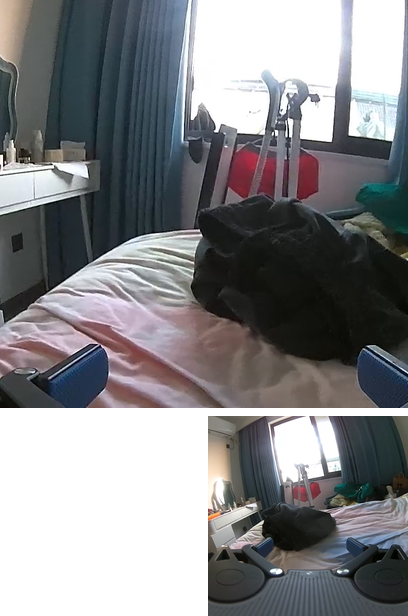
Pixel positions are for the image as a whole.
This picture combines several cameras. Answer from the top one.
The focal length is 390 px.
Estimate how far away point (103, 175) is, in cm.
205.5
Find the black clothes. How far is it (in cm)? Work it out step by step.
Pixel: (309, 278)
Opposite edges: (273, 345), (333, 221)
Span in the image = sqrt((333 - 273)^2 + (345 - 221)^2) = 138 px
Physical span ≈ 18.3 cm
Depth = focal length * physical span / span in the image = 390 * 18.3 / 138 = 51.7 cm
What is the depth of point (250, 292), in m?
0.520
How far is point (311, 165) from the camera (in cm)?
161.2
